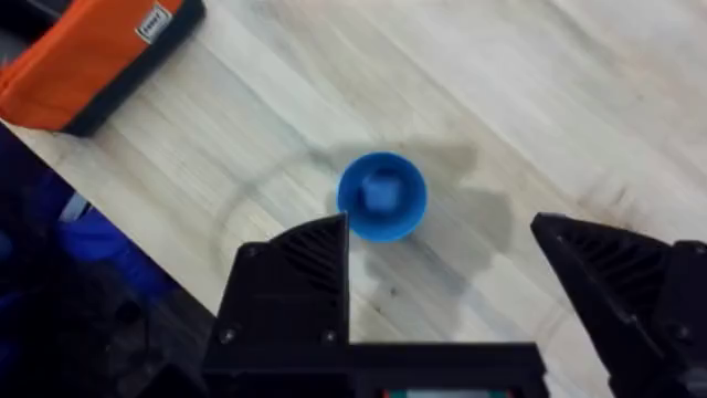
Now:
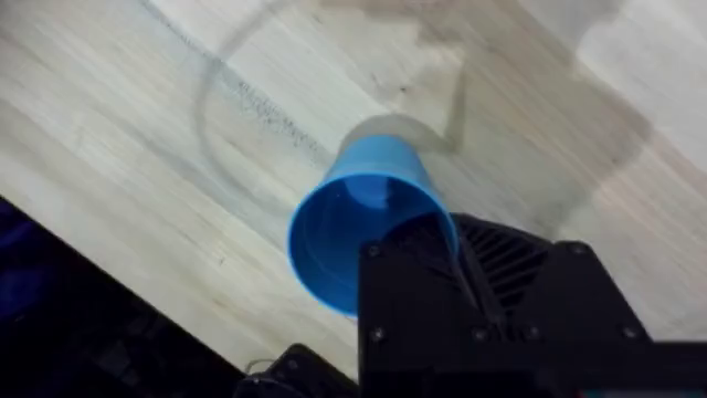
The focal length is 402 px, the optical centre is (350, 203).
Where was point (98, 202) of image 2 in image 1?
[174, 221]
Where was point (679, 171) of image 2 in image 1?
[548, 202]
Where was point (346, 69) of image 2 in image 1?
[361, 138]
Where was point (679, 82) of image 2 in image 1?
[540, 154]
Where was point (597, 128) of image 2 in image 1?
[502, 177]
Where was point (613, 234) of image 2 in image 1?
[519, 241]
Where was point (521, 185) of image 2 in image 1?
[464, 210]
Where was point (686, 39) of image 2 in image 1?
[539, 132]
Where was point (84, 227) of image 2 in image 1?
[157, 240]
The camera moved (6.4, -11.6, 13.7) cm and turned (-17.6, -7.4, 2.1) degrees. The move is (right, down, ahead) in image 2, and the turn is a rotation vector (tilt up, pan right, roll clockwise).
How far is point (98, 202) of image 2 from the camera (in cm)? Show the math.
Same point in image 1: (174, 221)
Lens distortion: small
With the camera's turn undone = (174, 221) rotated by (17.6, 7.4, -2.1) degrees = (227, 103)
Shift in x = 227 - 98 = 129 px
Pixels from centre = 227 - 350 = -123 px
Depth = (focal length * move right - pixels from centre * move ahead) / shift = (402 * 6.4 - (-123) * 13.7) / 129 = (2572.8 - (-1685.1)) / 129 = 4257.9 / 129 = 33.0 cm
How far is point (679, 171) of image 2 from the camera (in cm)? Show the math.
Same point in image 1: (548, 202)
Lens distortion: small
With the camera's turn undone = (548, 202) rotated by (17.6, 7.4, -2.1) degrees = (629, 59)
Shift in y = 59 - 171 = -112 px
Pixels from centre = 59 - 203 = -144 px
Depth = (focal length * move down - pixels from centre * move ahead) / shift = (402 * (-11.6) - (-144) * 13.7) / (-112) = (-4663.2 - (-1972.8)) / (-112) = -2690.4 / (-112) = 24.0 cm
